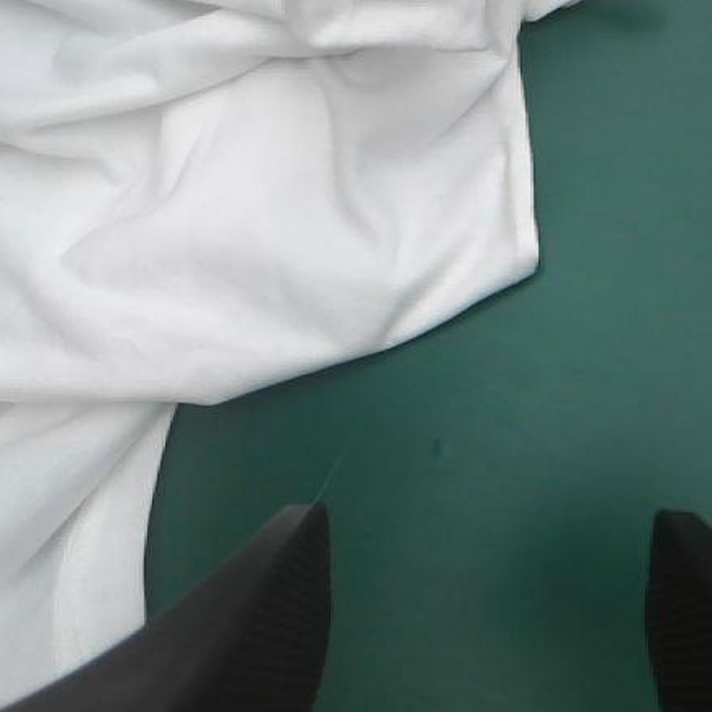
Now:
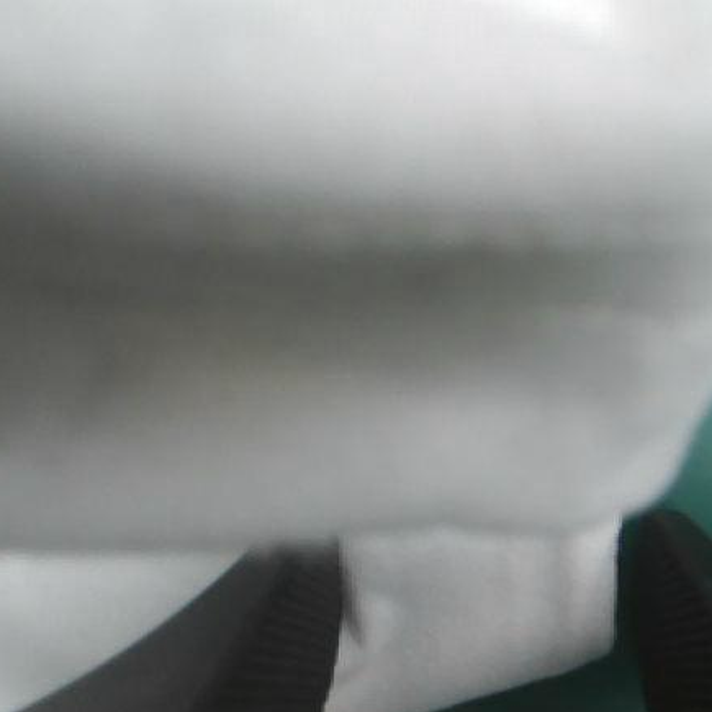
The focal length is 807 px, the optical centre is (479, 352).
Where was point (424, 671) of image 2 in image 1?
[457, 301]
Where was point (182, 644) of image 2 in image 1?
on the gripper
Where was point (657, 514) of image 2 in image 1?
on the gripper
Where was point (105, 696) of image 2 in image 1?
on the gripper
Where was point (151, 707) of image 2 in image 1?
on the gripper
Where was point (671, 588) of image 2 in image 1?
on the gripper
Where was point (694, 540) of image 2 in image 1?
on the gripper
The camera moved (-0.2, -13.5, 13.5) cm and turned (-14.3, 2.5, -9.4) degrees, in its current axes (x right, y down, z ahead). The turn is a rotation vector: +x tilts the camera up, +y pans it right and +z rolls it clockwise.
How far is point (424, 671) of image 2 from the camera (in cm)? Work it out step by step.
In image 1: (457, 301)
Lens distortion: small
With the camera's turn undone = (457, 301) rotated by (14.3, -2.5, 9.4) degrees = (446, 86)
Disparity in y = 86 - 671 = -585 px
Pixels from centre = 86 - 352 = -266 px
Depth = (focal length * move down - pixels from centre * move ahead) / disparity = (807 * (-13.5) - (-266) * 13.5) / (-585) = (-10894.5 - (-3591)) / (-585) = -7303.5 / (-585) = 12.5 cm
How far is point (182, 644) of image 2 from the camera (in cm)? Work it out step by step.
In image 1: it moves with the camera, so can't triangulate
Depth: about 8.1 cm
